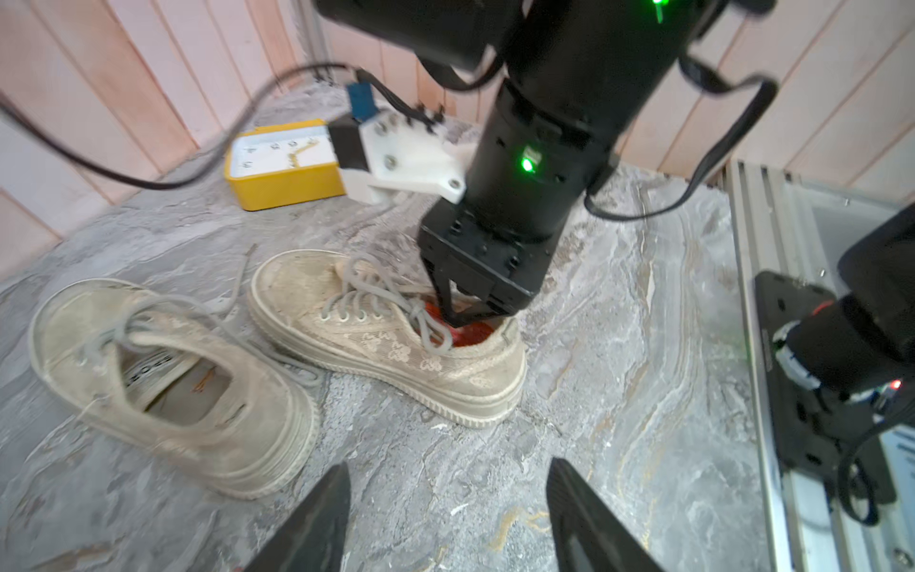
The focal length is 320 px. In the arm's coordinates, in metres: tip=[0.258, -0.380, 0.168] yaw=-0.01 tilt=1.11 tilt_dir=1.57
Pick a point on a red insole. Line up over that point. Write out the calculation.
Red insole: at (470, 335)
Where the gripper would land: (455, 515)
Gap right in the picture ≈ 0.013 m
Gap up in the picture ≈ 0.096 m
Picture right, in the arm's axes = (cos(yaw), sin(yaw)) = (cos(-0.01), sin(-0.01)) = (1.000, -0.010)
Picture up, in the arm's axes = (-sin(yaw), cos(yaw)) = (0.010, 1.000)
Move = gap right × picture right + gap up × picture up = 0.013 × (1.000, -0.010) + 0.096 × (0.010, 1.000) = (0.014, 0.096) m
Goal = tip + move = (0.258, -0.380) + (0.014, 0.096) = (0.272, -0.284) m
Distance to move = √(0.014² + 0.096²) = 0.097 m
Lined up to begin with (within 0.02 m)? 0.097 ≥ 0.02, so no
